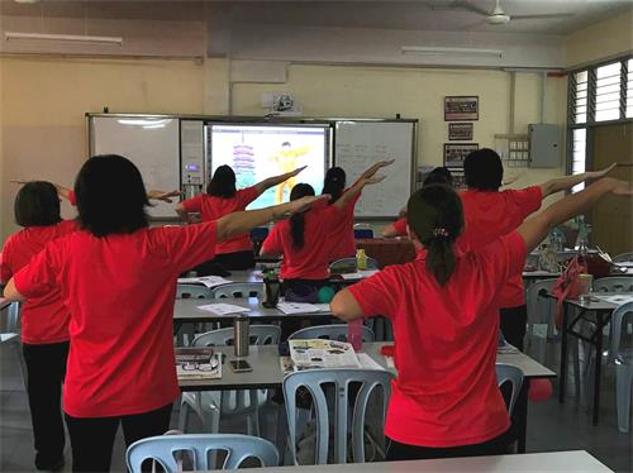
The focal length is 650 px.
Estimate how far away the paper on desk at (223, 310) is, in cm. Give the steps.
Endpoints: (198, 309), (250, 309)
Physical size ≈ 30.0 cm
Apparent size = 250 - 198 = 52 px
Depth = focal length · physical size / apparent size = 650 · 30.0 / 52 = 375.0 cm
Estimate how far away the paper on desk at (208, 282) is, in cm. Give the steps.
Endpoints: (177, 281), (232, 281)
Physical size ≈ 39.4 cm
Apparent size = 232 - 177 = 55 px
Depth = focal length · physical size / apparent size = 650 · 39.4 / 55 = 465.6 cm
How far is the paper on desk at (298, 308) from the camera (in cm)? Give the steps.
Endpoints: (277, 308), (319, 308)
Physical size ≈ 24.3 cm
Apparent size = 319 - 277 = 42 px
Depth = focal length · physical size / apparent size = 650 · 24.3 / 42 = 376.1 cm
